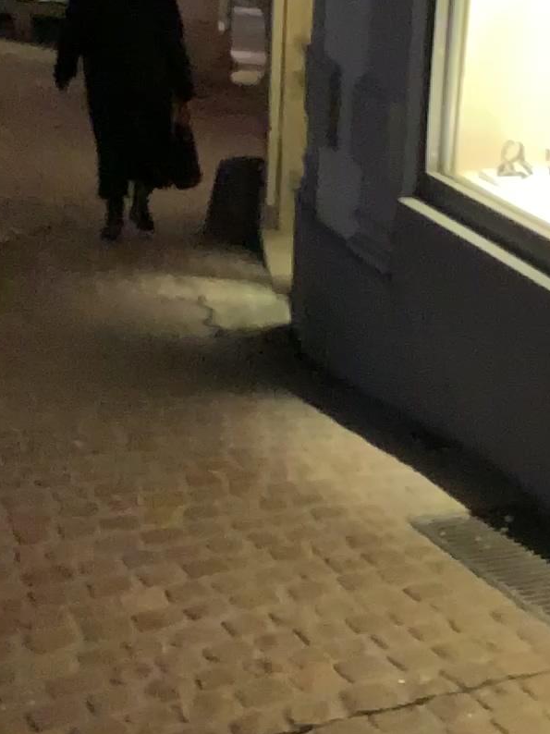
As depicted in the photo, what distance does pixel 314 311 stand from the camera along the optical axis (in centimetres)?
493

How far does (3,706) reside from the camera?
2.64 m

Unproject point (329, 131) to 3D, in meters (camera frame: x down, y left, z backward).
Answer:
(-0.75, -0.17, -4.79)

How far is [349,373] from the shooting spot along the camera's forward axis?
15.3ft

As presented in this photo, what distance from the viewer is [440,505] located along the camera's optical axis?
3617mm

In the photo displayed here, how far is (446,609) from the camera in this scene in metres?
3.00

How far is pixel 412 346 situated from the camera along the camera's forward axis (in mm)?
4232

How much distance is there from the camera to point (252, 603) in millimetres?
3049

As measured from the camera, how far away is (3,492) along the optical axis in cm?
370

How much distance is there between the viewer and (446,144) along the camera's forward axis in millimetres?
4184
